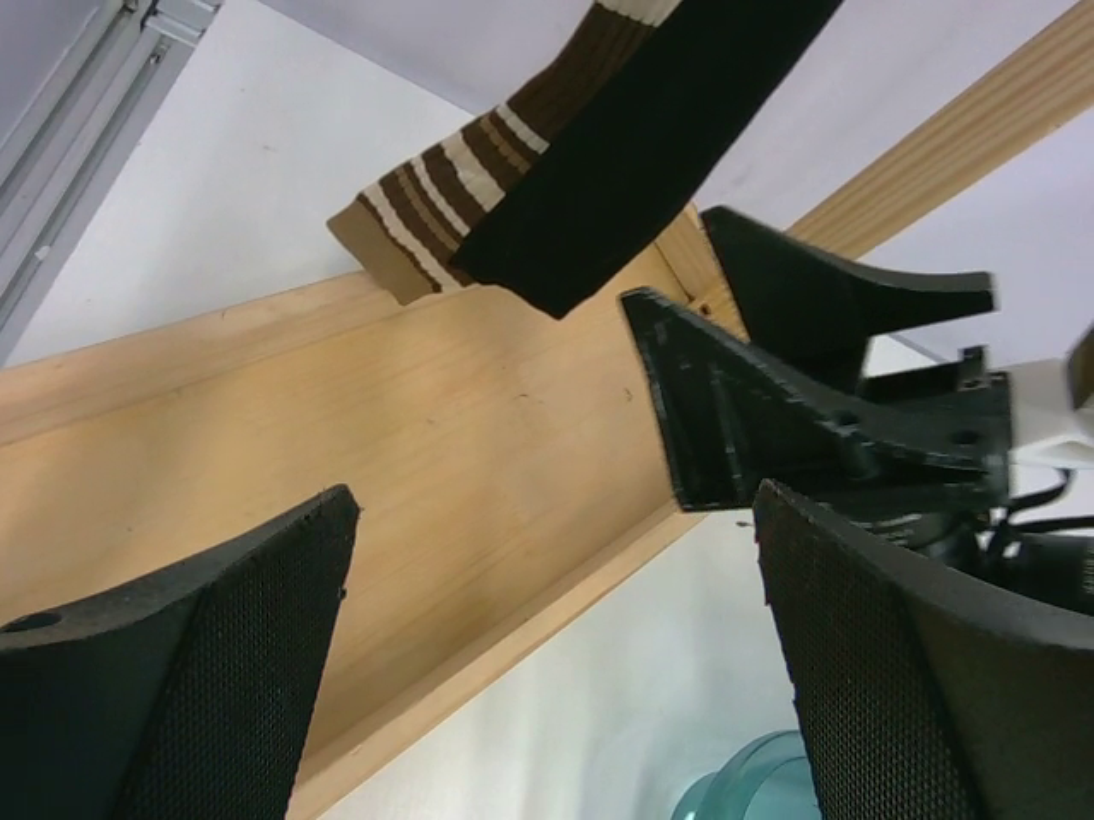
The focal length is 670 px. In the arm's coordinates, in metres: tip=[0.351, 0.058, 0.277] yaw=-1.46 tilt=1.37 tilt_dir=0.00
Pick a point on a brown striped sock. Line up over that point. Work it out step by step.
Brown striped sock: pixel (404, 226)
Where the gripper would land: (329, 641)
Offset right in the image ≈ -0.010 m (measured in the arm's xy plane; from this camera angle, the point appears right of the landing spot)
Offset up in the image ≈ 0.192 m
Image right, in the arm's axes = (cos(yaw), sin(yaw)) = (cos(-1.46), sin(-1.46)) = (0.111, -0.994)
Image up, in the arm's axes = (-sin(yaw), cos(yaw)) = (0.994, 0.111)
Move = offset right × image right + offset up × image up = -0.010 × (0.111, -0.994) + 0.192 × (0.994, 0.111) = (0.190, 0.031) m
New position = tip + move = (0.351, 0.058) + (0.190, 0.031) = (0.541, 0.089) m
Length of the move = √(0.190² + 0.031²) = 0.193 m
Lined up before the move (within 0.02 m)? 0.193 ≥ 0.02, so no
